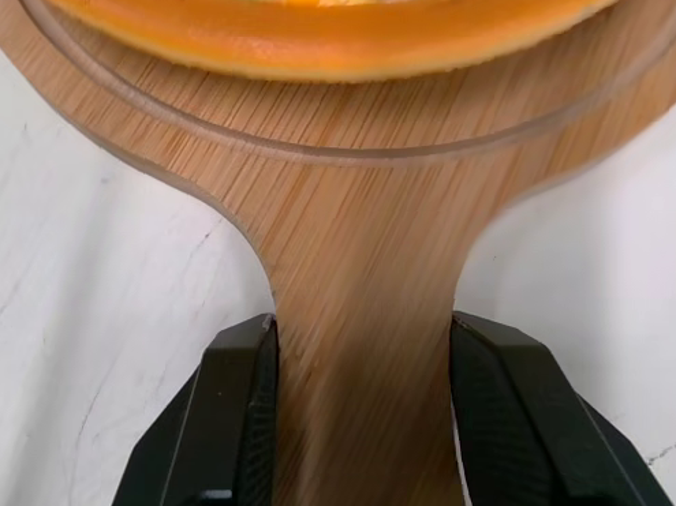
(1) Any peel in view?
Solution: Yes
